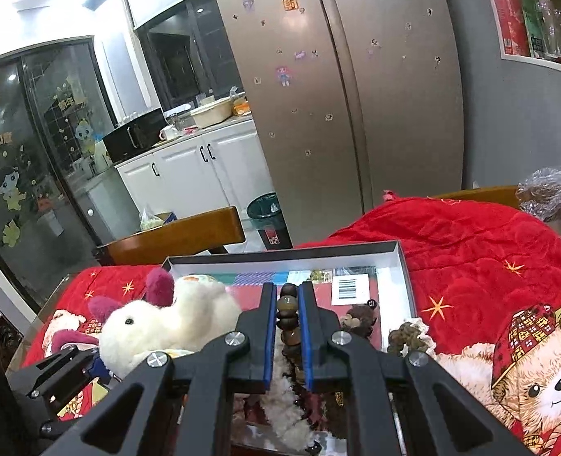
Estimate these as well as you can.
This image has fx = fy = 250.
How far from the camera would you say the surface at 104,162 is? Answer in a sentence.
Its depth is about 178.9 centimeters.
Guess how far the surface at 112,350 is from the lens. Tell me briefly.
About 10.8 centimeters from the camera.
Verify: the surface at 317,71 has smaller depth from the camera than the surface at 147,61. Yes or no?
Yes
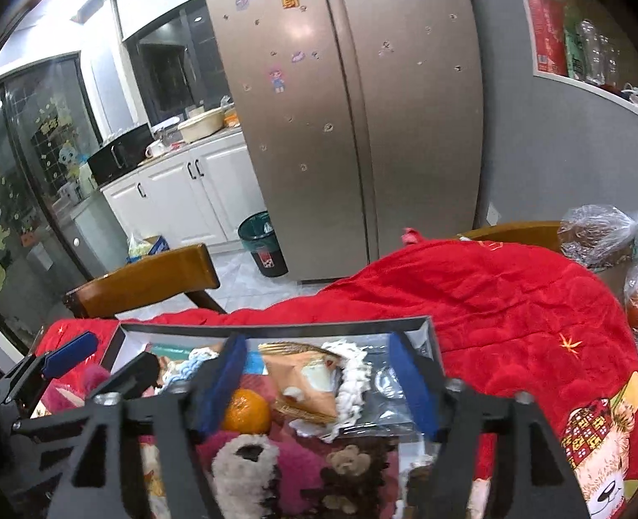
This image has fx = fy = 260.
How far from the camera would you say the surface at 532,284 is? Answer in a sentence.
Its depth is about 18.8 centimeters.
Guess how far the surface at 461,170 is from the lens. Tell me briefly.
About 86.4 centimeters from the camera.
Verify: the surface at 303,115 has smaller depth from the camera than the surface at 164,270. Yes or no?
No
